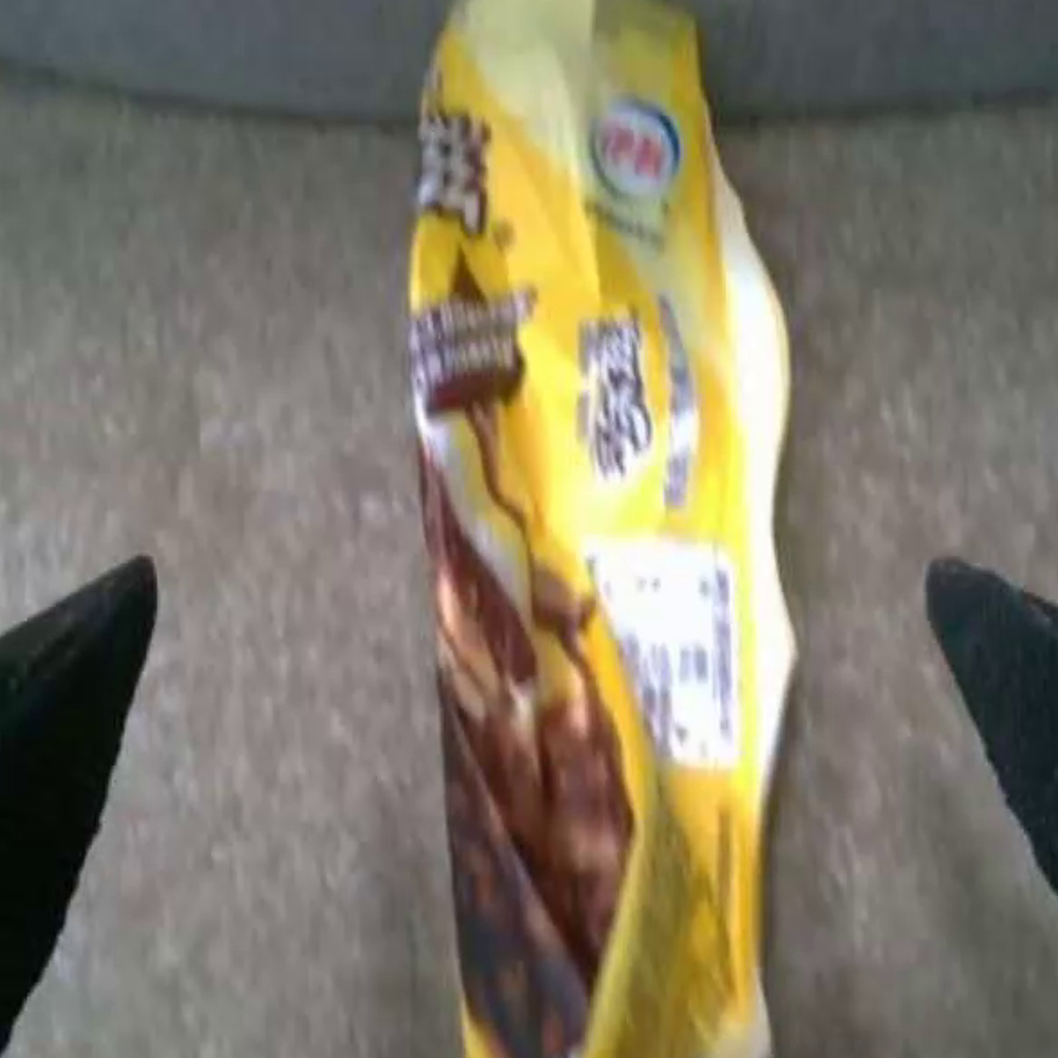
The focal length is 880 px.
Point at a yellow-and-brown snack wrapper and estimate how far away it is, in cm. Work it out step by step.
Position in the image: (602, 381)
Edges: (432, 563), (774, 557)
Apparent size = sqrt((774 - 432)^2 + (563 - 557)^2) = 342 px
Real size ≈ 6.5 cm
Distance from the camera = focal length * real size / apparent size = 880 * 6.5 / 342 = 16.7 cm
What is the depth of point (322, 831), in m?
0.18
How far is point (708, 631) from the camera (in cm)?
16.4
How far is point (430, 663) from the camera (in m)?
0.19
